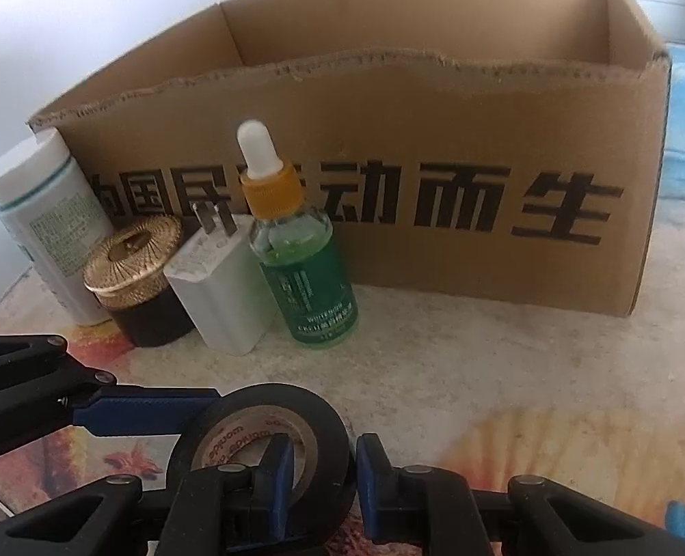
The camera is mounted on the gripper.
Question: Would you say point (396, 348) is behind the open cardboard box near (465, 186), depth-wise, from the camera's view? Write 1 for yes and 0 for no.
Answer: 1

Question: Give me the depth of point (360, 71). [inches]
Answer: 6.1in

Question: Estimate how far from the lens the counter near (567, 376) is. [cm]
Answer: 17.4cm

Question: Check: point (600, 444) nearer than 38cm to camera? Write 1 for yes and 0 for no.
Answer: 1

